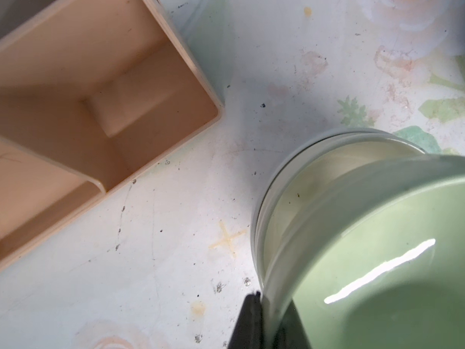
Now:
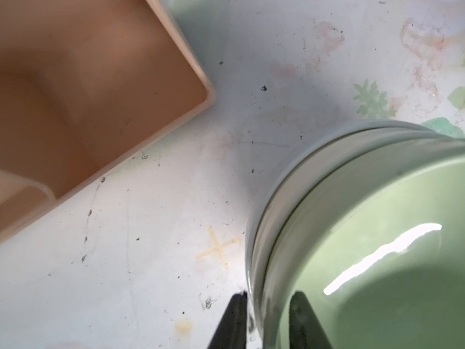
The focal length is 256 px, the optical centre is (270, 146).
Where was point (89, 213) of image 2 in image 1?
[123, 209]
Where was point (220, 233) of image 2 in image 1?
[229, 226]
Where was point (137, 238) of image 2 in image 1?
[161, 230]
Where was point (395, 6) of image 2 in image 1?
[368, 37]
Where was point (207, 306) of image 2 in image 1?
[218, 290]
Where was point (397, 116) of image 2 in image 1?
[375, 125]
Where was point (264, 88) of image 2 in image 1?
[263, 105]
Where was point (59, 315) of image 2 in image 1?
[96, 296]
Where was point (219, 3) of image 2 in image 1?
[227, 40]
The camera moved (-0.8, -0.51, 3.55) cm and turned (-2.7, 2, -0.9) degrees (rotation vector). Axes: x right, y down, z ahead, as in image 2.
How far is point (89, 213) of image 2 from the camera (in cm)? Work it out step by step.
Same point in image 1: (123, 209)
Lens distortion: small
With the camera's turn undone = (123, 209) rotated by (2.7, -2, 0.9) degrees = (112, 195)
Disparity in x = 112 − 89 = 23 px
Pixels from centre = 112 − 270 = -158 px
Depth = (focal length × move right − pixels from centre × move ahead) / disparity = (256 × (-0.8) − (-158) × 3.55) / 23 = (-204.8 − (-560.9)) / 23 = 356.1 / 23 = 15.5 cm
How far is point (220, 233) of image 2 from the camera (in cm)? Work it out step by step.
Same point in image 1: (229, 226)
Lens distortion: small, but non-square pixels can throw off triangulation
Depth ≈ 17.5 cm
